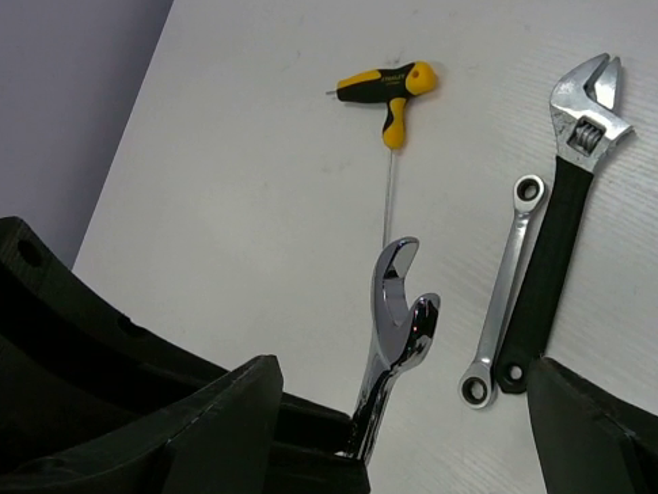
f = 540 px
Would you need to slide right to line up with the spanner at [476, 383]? yes
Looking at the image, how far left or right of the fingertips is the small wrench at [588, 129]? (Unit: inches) right by 3.9 inches
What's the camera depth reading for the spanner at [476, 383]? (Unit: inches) about 12.4 inches
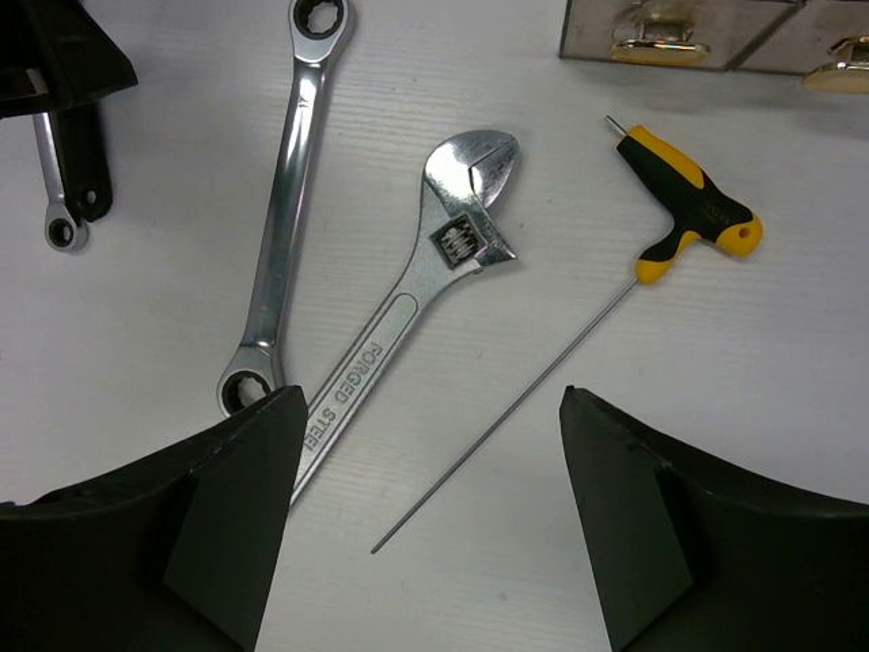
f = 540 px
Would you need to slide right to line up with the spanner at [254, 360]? no
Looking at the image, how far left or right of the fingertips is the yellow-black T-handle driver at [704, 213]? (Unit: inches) right by 4.8 inches
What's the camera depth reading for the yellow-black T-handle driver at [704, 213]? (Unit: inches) about 9.4 inches
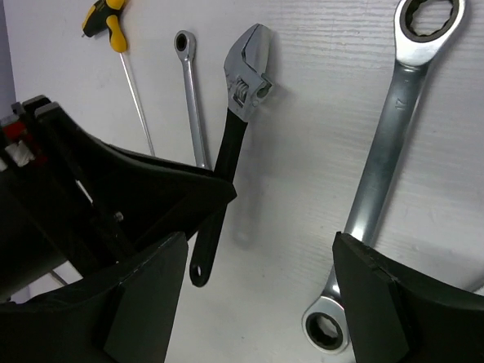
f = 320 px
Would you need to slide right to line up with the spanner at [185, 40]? no
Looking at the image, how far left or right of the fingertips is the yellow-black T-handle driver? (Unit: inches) left by 5.9 inches
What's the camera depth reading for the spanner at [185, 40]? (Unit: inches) about 10.1 inches
